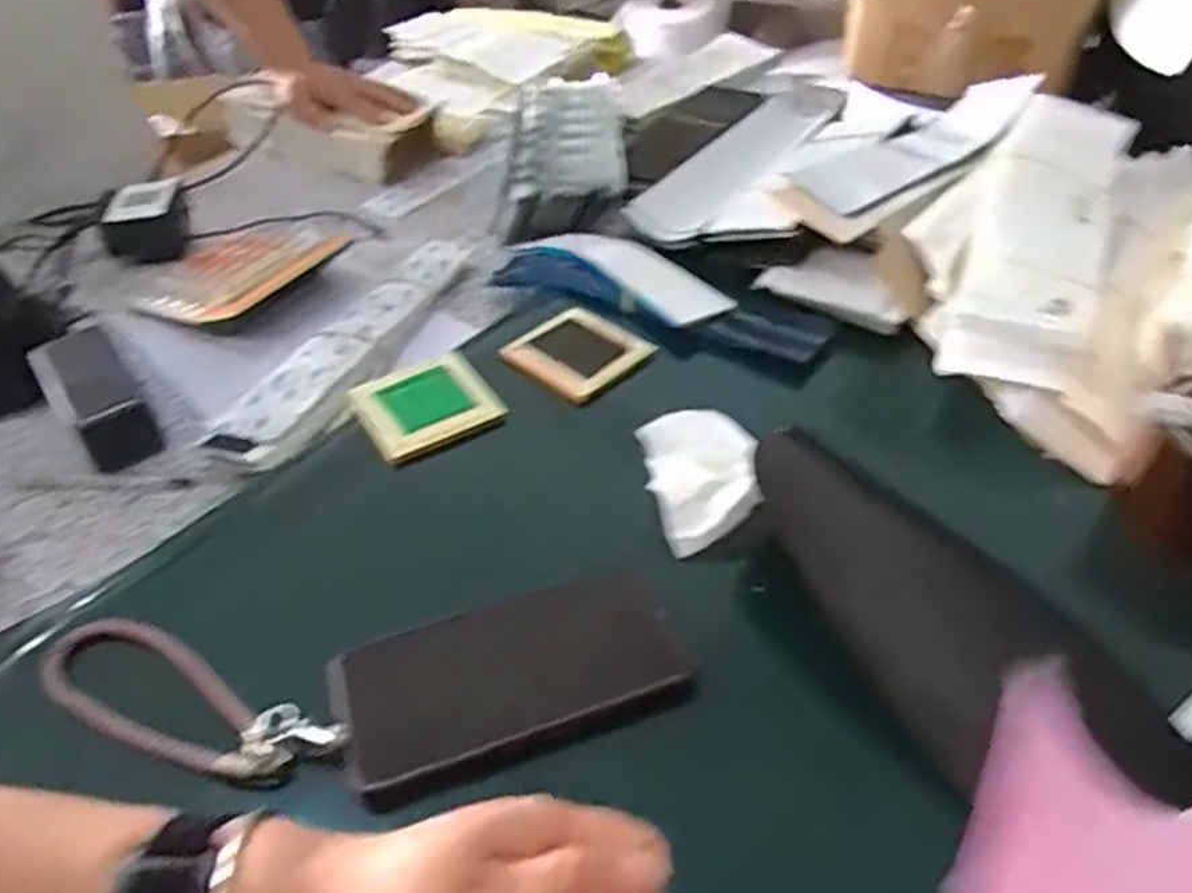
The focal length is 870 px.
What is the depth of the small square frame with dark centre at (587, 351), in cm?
64.0
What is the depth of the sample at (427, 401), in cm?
59.2
